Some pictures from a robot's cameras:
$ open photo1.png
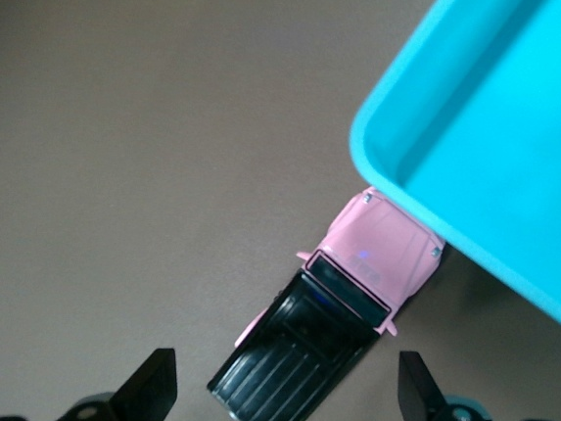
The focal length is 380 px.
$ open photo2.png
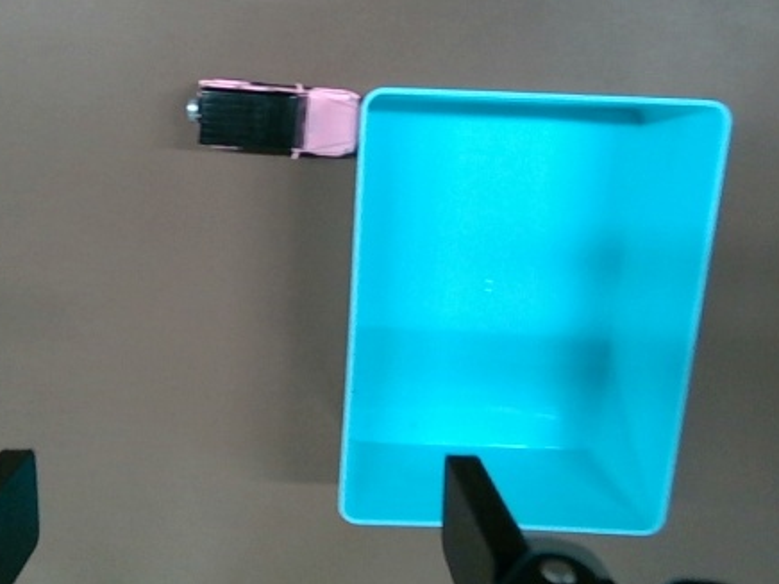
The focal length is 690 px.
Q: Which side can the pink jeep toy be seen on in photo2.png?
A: Left
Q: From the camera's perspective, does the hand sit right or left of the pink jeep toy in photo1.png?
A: Left
